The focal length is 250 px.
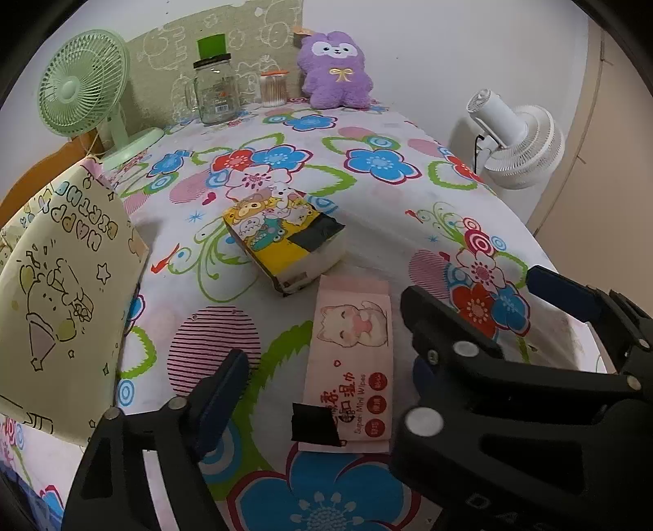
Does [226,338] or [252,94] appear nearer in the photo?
[226,338]

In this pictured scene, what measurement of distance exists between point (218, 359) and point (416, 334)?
9.8cm

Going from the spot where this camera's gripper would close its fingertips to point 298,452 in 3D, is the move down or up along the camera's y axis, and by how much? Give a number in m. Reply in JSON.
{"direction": "down", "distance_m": 0.039}

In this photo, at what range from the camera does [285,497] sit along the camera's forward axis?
0.263 feet

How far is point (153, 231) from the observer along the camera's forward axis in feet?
0.60

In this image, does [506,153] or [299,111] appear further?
[506,153]

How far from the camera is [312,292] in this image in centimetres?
14.5

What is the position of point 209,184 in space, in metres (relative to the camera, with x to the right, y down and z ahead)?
(-0.121, -0.103, 0.220)

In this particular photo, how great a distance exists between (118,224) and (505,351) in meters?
0.26

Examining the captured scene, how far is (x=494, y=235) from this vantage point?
17.9 centimetres

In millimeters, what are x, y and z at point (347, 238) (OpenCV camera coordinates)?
(12, -32, 170)

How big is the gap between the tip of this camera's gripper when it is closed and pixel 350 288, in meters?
0.04

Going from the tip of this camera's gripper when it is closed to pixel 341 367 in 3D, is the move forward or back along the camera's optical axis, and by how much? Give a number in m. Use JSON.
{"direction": "back", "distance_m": 0.020}

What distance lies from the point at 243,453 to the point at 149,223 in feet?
0.70

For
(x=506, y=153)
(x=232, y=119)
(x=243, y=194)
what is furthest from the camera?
(x=506, y=153)

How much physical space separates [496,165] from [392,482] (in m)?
0.70

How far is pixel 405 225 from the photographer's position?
0.18 m

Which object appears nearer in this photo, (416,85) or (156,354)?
(156,354)

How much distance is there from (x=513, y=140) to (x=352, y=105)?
42.3 cm

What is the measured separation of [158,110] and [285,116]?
36.3 centimetres

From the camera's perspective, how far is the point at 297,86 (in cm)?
44.6

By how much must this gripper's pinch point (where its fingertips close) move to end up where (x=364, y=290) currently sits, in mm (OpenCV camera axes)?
(20, -32, 10)

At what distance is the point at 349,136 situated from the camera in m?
0.29

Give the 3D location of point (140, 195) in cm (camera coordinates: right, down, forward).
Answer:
(-22.9, -11.0, 22.6)

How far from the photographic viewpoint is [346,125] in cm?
32.0

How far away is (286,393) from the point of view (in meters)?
0.11

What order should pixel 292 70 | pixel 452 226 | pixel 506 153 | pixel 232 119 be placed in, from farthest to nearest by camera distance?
1. pixel 506 153
2. pixel 292 70
3. pixel 232 119
4. pixel 452 226
